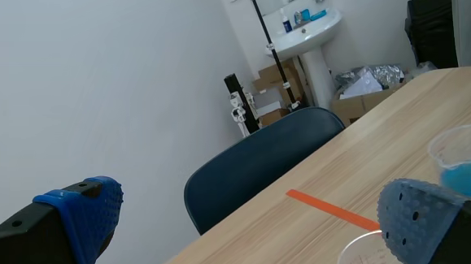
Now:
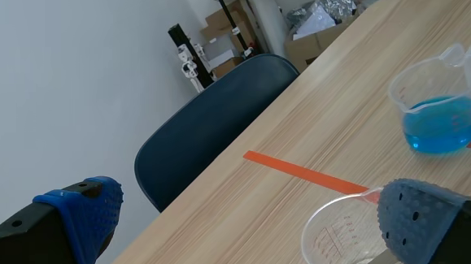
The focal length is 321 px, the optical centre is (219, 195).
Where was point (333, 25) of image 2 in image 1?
[379, 90]
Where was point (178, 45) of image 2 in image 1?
[231, 92]
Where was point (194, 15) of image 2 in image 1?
[248, 67]
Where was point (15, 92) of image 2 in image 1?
[87, 114]
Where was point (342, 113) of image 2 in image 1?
[383, 165]
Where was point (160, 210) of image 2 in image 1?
[201, 233]
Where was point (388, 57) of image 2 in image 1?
[431, 121]
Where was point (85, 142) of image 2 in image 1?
[136, 166]
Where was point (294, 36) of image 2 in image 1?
[341, 96]
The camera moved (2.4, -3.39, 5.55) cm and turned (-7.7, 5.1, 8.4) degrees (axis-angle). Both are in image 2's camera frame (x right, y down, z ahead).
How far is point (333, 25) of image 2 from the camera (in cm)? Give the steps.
Same point in image 1: (379, 90)
Lens distortion: small
Corrected for the turn = (379, 90) rotated by (7.7, -5.1, -8.4) degrees = (333, 24)
Shift in y = 24 - 25 = -1 px, too small to triangulate
Depth by eye: about 208.9 cm
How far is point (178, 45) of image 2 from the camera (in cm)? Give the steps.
Same point in image 1: (231, 92)
Lens distortion: small
Corrected for the turn = (231, 92) rotated by (7.7, -5.1, -8.4) degrees = (183, 43)
Shift in x = 183 - 178 = 5 px, too small to triangulate
Depth by eye: about 180.3 cm
